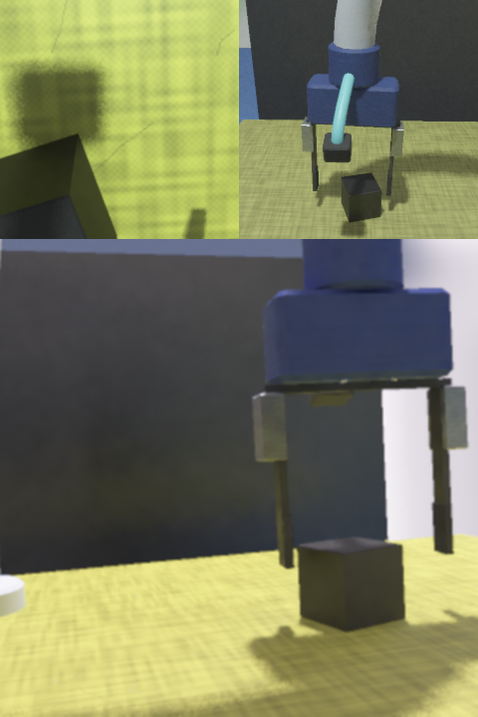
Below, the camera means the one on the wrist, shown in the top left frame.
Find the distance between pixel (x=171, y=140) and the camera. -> 6.4 inches
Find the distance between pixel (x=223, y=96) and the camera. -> 6.3 inches
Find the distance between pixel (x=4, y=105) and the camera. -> 6.1 inches
